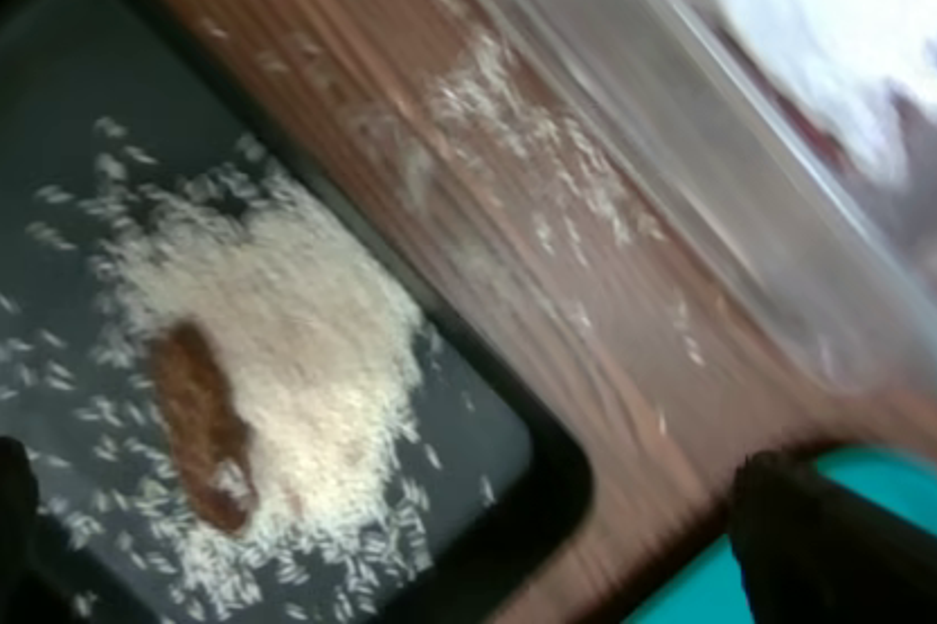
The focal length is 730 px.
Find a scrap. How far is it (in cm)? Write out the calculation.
Position in the image: (206, 426)
Edge pixels: (178, 323), (235, 534)
Apparent size = sqrt((235 - 178)^2 + (534 - 323)^2) = 219 px
Actual size: about 7.9 cm
Distance from the camera = focal length * actual size / apparent size = 730 * 7.9 / 219 = 26.3 cm
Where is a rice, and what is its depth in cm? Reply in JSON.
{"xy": [284, 321], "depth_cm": 26.4}
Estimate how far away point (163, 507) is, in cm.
26.1
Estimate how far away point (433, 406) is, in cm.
27.1
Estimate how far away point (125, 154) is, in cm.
25.7
